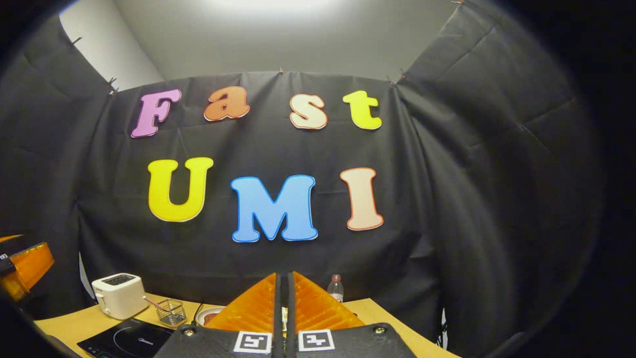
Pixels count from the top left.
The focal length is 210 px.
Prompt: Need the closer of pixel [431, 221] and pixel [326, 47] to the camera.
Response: The closer one is pixel [431, 221].

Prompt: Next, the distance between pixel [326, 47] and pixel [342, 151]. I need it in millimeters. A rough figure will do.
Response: That's roughly 2005 millimeters.

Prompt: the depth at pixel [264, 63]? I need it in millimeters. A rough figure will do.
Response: The depth is 2275 millimeters.

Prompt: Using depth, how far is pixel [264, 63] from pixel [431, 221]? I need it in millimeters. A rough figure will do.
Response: ~2672 millimeters

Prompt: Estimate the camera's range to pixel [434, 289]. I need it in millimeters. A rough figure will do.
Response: Its depth is about 734 millimeters.

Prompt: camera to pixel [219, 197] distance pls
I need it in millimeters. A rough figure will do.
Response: It's roughly 791 millimeters from the lens.

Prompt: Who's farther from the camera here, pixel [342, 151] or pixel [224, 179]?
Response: Pixel [342, 151] lies farther out.

